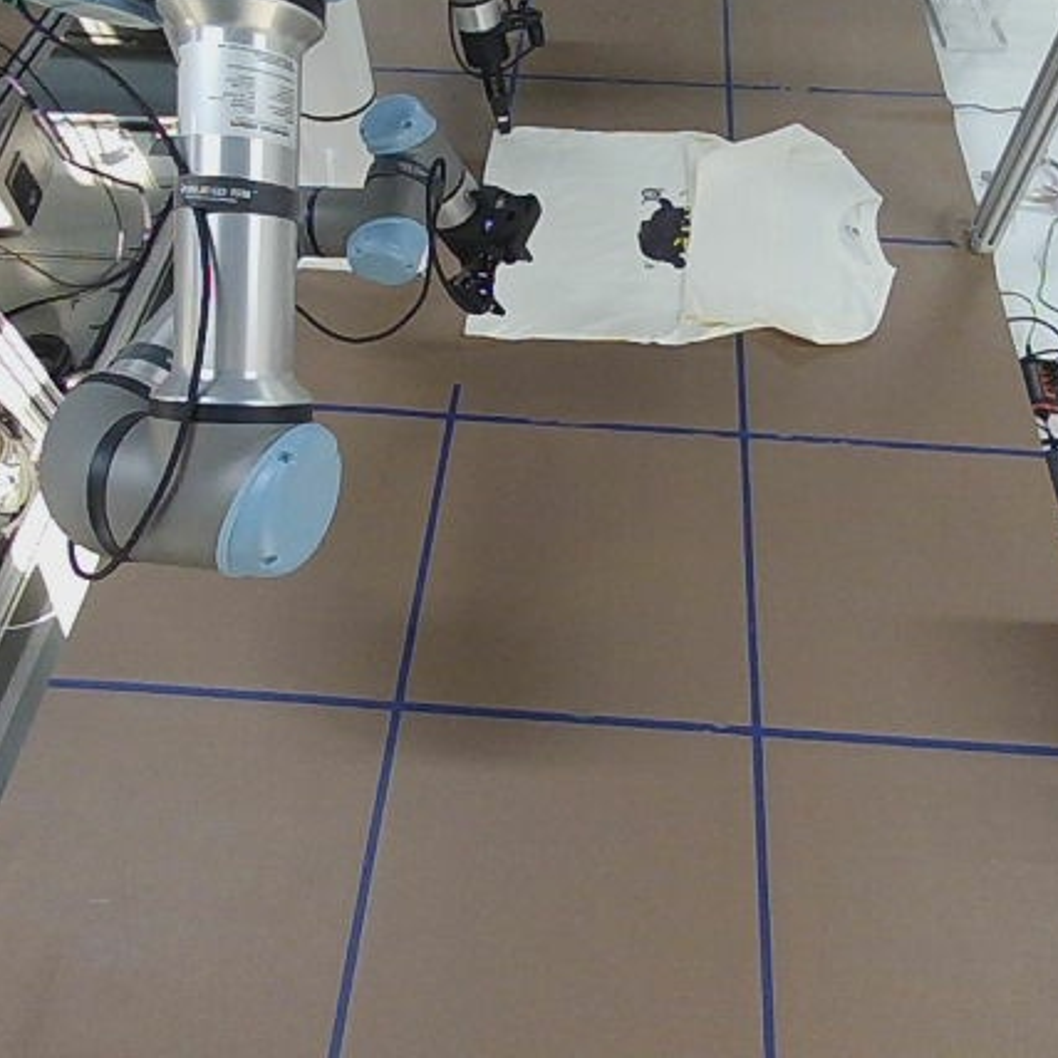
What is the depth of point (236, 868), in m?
0.925
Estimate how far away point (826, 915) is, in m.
0.902
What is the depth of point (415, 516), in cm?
116.3
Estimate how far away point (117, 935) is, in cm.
89.0
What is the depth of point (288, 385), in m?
0.676
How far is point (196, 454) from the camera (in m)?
0.636
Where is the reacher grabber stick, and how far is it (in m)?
(1049, 192), 1.664 m
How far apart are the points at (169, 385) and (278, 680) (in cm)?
49.6
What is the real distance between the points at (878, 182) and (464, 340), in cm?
76.9
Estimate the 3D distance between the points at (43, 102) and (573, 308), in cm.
128.2
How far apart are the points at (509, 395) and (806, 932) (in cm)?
73.7
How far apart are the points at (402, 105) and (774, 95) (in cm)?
96.4
